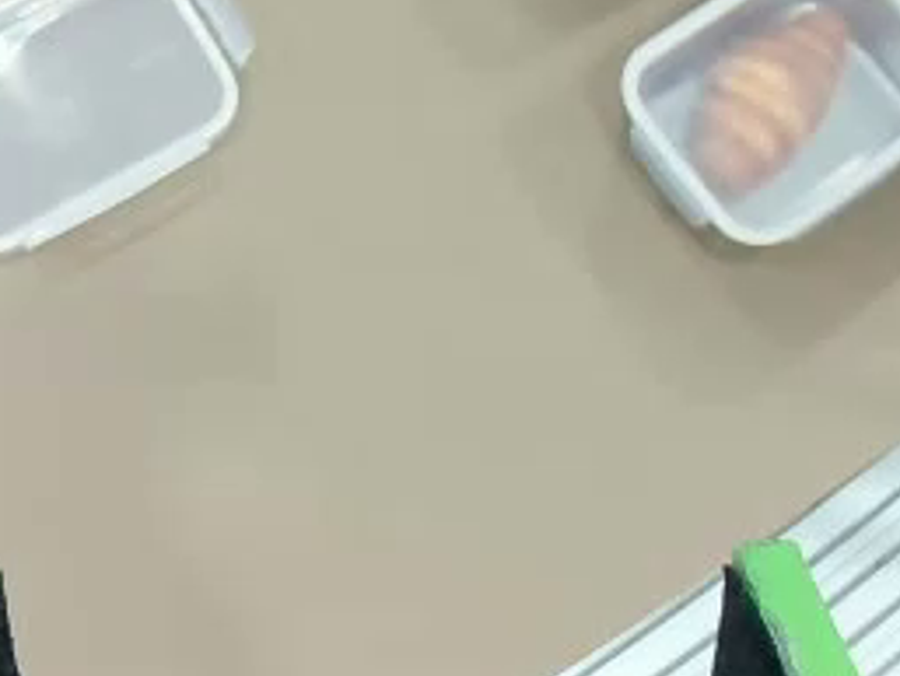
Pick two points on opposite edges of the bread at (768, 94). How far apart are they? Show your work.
Actual size ≈ 6.7 cm
Edges: (727, 53), (809, 135)
Size in the image = √((809 − 727)² + (135 − 53)²) = 116 px
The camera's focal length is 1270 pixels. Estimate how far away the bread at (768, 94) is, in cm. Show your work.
Depth = focal length × actual size / size in the image = 1270 × 6.7 / 116 = 73.4 cm
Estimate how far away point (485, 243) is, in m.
0.715
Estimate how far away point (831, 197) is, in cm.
66.0
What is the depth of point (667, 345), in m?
0.696
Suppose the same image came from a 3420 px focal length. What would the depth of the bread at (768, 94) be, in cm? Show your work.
Depth = focal length × actual size / size in the image = 3420 × 6.7 / 116 = 197.5 cm
